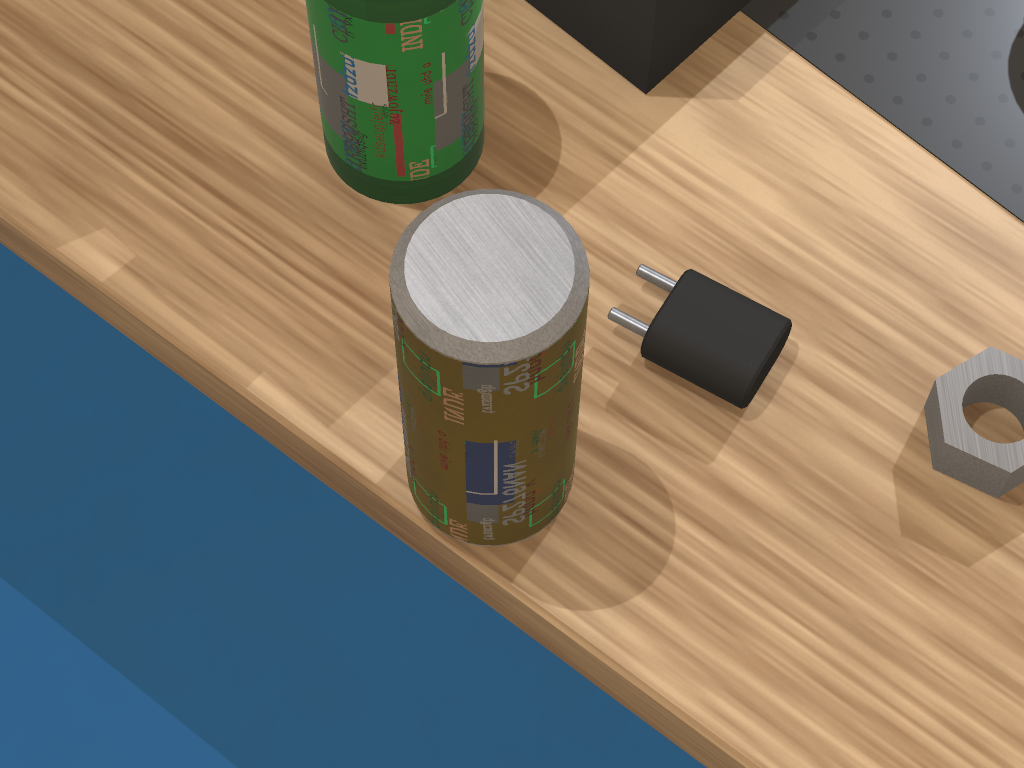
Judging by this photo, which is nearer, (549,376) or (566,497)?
(549,376)

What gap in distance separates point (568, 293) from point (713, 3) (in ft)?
0.71

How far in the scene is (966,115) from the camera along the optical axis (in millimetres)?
733

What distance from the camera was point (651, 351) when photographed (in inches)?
26.64

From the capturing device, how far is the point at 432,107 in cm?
66.8

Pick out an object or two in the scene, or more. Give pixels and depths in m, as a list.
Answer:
- can (489, 362): 0.543 m
- plug (710, 335): 0.672 m

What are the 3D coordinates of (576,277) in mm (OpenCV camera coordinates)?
(17, -28, 551)

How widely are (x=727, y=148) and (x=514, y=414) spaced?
19.4 centimetres

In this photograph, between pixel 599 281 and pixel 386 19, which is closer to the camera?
pixel 386 19

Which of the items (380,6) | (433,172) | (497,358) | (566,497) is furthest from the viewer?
(433,172)

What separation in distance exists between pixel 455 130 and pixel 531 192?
0.142ft

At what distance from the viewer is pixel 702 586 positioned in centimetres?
65.5

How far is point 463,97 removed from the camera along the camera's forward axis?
676mm

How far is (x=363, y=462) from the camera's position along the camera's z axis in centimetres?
67.3

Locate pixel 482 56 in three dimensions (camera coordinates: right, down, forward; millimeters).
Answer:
(-10, -106, 678)

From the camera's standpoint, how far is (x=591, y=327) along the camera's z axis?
0.69 meters

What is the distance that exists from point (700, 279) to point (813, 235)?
5.3 cm

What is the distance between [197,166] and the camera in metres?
0.72
